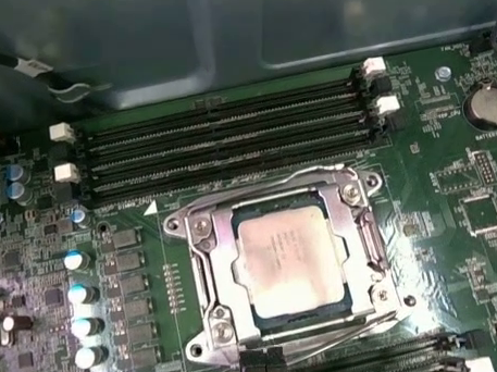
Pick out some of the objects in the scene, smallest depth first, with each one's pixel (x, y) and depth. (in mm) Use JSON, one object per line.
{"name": "cylindrical capacitor", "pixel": [86, 358], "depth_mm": 175}
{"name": "cylindrical capacitor", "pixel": [10, 323], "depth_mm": 176}
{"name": "cylindrical capacitor", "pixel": [81, 329], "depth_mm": 178}
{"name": "cylindrical capacitor", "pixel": [77, 294], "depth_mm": 182}
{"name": "silver CPU processor", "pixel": [299, 257], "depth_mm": 185}
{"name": "cylindrical capacitor", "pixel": [74, 260], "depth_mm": 186}
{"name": "cylindrical capacitor", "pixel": [79, 217], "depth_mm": 191}
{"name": "cylindrical capacitor", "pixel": [17, 193], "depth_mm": 195}
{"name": "cylindrical capacitor", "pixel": [15, 173], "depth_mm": 197}
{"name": "black memory slot", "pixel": [350, 143], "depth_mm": 203}
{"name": "black memory slot", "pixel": [210, 155], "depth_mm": 204}
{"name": "black memory slot", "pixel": [228, 132], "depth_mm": 206}
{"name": "black memory slot", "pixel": [305, 95], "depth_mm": 209}

